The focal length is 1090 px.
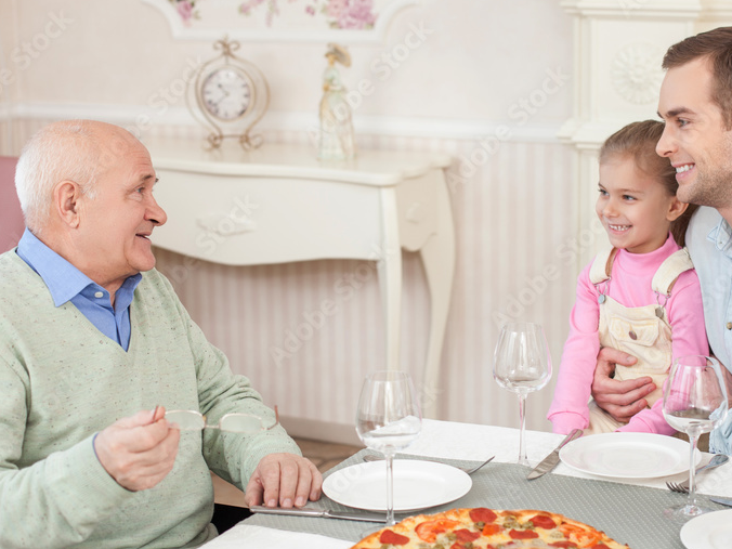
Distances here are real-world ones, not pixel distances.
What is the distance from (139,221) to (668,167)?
3.44 feet

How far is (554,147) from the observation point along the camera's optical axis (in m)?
3.29

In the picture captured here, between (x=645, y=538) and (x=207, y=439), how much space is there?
79 centimetres

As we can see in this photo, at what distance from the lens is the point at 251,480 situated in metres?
1.57

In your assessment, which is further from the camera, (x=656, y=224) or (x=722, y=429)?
(x=656, y=224)

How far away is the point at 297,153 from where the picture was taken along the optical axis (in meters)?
3.50

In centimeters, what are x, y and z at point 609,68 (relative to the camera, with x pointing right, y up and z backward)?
(66, 56, -292)

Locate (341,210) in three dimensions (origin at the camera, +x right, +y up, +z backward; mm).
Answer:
(-70, 184, -3168)

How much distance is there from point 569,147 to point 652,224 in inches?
45.5

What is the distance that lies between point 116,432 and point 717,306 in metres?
1.16

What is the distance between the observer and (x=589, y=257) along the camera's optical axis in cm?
309

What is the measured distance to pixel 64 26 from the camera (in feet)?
13.5

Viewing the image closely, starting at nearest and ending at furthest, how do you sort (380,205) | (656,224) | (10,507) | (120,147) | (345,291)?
1. (10,507)
2. (120,147)
3. (656,224)
4. (380,205)
5. (345,291)

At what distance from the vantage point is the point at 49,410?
1537 mm

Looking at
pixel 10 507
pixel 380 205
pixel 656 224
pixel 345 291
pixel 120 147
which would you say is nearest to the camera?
pixel 10 507

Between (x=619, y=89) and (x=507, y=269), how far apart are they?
75 centimetres

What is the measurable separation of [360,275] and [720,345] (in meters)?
1.87

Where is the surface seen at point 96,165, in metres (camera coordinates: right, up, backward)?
(-0.40, 0.16, -1.66)

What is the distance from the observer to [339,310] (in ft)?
12.3

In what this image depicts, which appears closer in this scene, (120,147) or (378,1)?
(120,147)

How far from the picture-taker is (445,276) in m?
3.46

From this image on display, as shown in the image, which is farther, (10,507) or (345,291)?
(345,291)

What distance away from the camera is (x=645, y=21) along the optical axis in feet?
9.31
